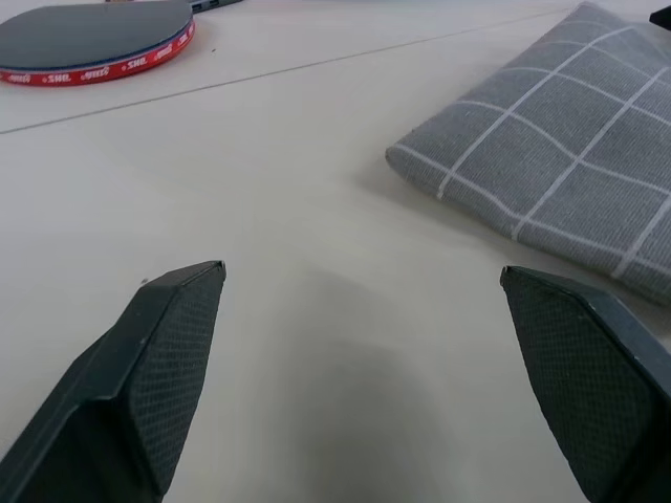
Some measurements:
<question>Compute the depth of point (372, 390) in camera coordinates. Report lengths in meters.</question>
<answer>0.114 m from the camera.</answer>
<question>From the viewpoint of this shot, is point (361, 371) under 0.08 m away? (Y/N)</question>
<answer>N</answer>
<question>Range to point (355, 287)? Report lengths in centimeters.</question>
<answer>Looks like 14.1 cm.</answer>
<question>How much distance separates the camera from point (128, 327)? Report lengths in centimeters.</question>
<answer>Around 6.4 cm.</answer>
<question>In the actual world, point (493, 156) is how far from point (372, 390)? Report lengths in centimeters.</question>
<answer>About 10.2 cm, straight-line.</answer>
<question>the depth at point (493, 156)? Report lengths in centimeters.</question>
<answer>Roughly 16.0 cm.</answer>
